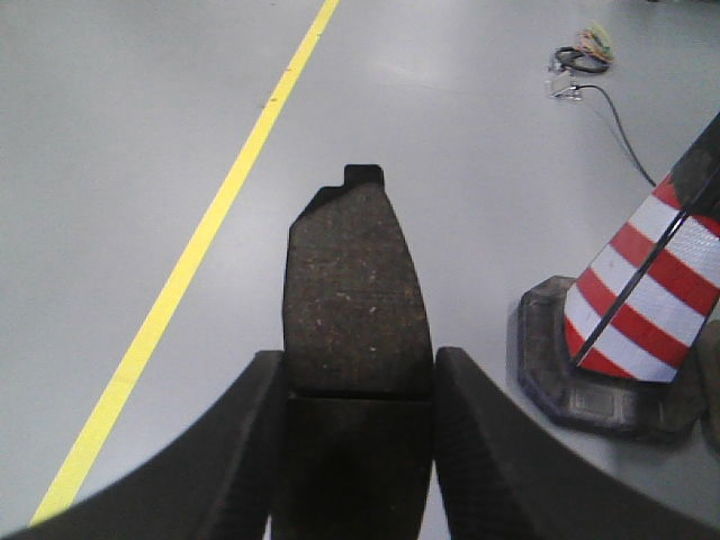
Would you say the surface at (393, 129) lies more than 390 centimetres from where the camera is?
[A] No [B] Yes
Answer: [A] No
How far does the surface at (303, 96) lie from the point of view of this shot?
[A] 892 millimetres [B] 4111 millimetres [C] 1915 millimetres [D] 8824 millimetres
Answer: [C] 1915 millimetres
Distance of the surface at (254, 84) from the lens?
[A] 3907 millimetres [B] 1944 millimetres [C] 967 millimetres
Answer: [B] 1944 millimetres
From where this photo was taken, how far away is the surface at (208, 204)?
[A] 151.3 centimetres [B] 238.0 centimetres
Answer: [A] 151.3 centimetres
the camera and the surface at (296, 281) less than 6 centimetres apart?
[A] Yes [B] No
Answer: [B] No
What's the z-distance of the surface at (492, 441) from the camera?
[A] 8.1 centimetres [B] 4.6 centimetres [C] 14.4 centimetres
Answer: [A] 8.1 centimetres
